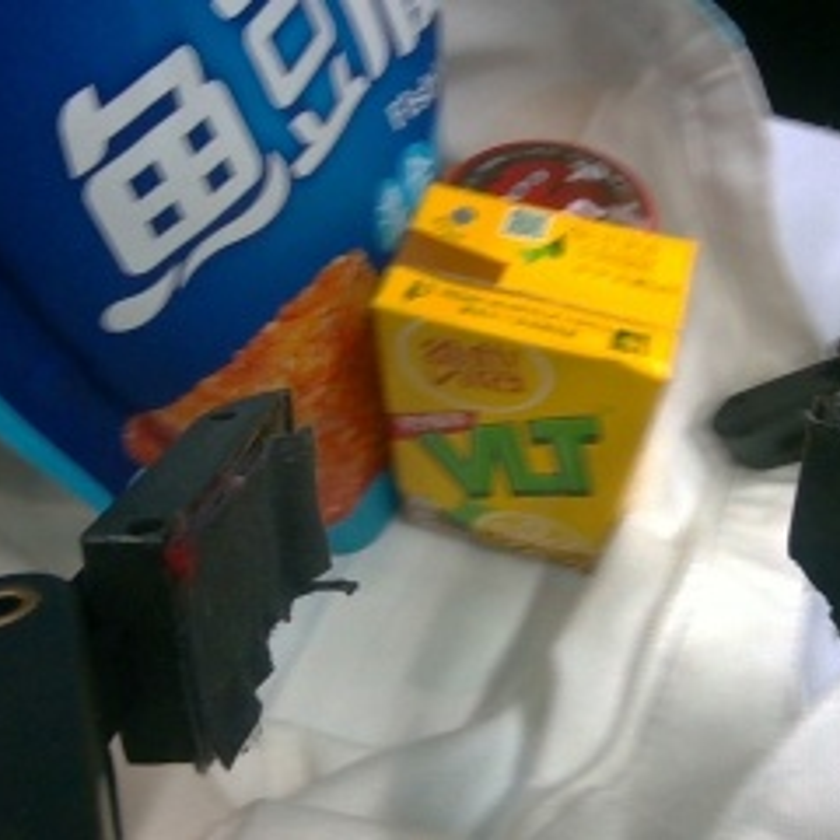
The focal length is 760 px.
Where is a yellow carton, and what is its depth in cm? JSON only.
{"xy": [533, 295], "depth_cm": 16.0}
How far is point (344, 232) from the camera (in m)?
0.17
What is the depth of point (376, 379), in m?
0.20
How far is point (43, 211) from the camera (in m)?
0.11
